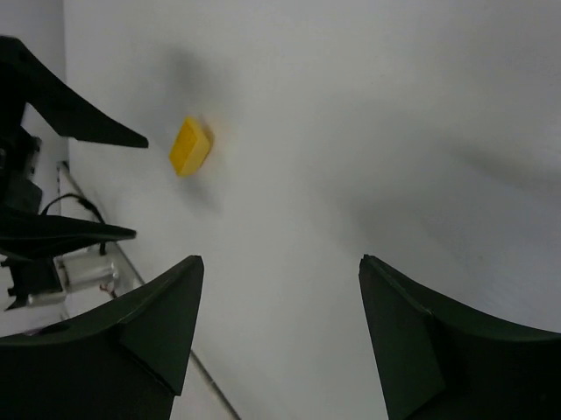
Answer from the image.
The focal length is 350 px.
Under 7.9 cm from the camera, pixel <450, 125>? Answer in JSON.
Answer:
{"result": false}
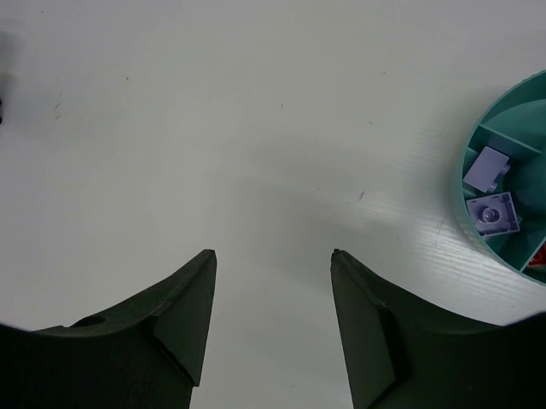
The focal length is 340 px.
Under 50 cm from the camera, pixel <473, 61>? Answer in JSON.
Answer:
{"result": true}
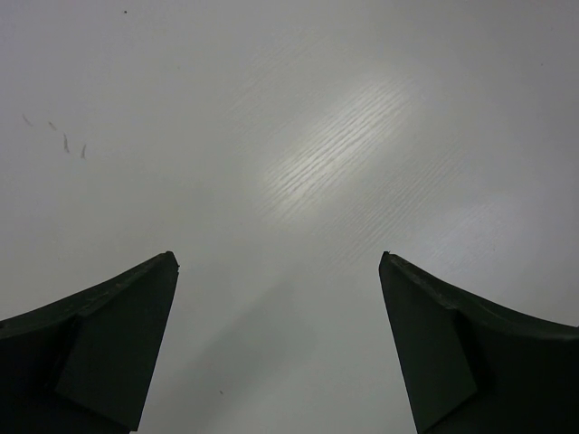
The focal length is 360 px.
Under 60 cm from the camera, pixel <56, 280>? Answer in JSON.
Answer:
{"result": true}
